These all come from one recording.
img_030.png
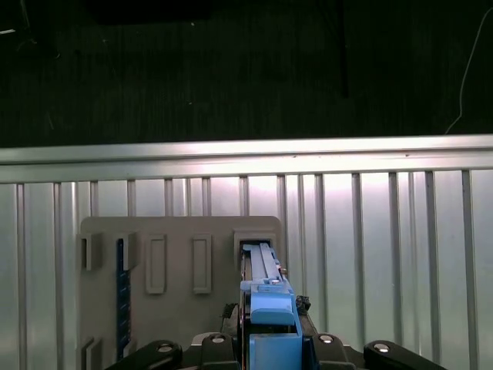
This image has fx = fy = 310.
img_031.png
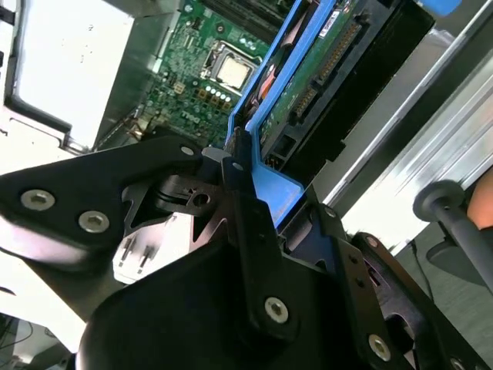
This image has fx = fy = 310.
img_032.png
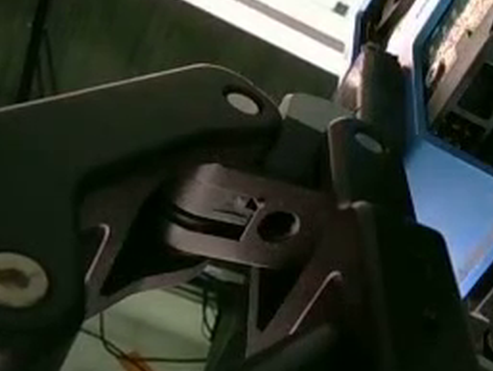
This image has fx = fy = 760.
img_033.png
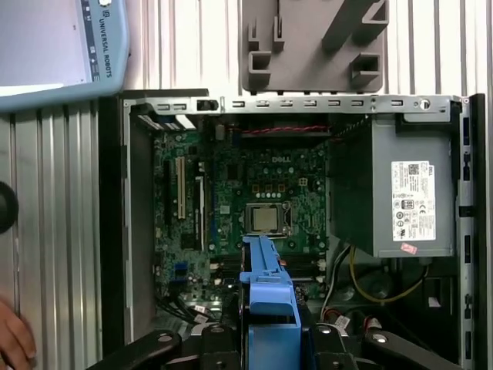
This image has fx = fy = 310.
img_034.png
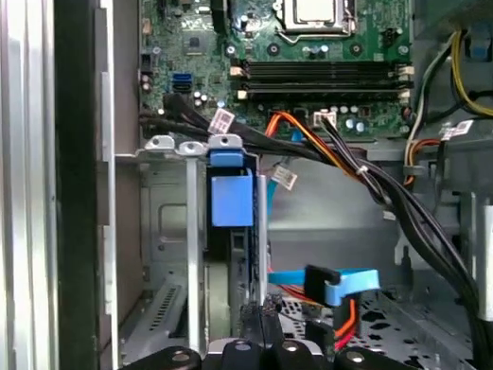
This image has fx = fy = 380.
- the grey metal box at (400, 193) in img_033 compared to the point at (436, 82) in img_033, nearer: grey metal box at (400, 193) in img_033
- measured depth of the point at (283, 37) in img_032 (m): 0.47
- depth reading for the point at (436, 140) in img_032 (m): 0.13
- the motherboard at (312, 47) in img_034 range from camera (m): 0.33
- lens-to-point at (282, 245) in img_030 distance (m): 0.32
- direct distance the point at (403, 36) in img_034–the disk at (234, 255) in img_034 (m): 0.27
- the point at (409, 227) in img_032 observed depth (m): 0.09
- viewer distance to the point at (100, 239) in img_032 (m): 0.10
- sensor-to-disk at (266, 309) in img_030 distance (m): 0.13
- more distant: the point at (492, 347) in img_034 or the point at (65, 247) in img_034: point at (492, 347) in img_034
